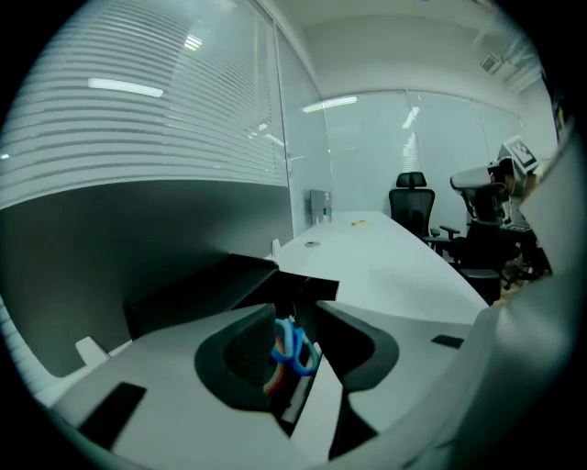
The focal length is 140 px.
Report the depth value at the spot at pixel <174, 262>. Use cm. The camera is 19.9cm from the spot at pixel <174, 262>.
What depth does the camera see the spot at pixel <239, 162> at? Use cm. About 37.2cm.
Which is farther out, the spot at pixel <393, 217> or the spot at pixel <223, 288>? Probably the spot at pixel <393, 217>.
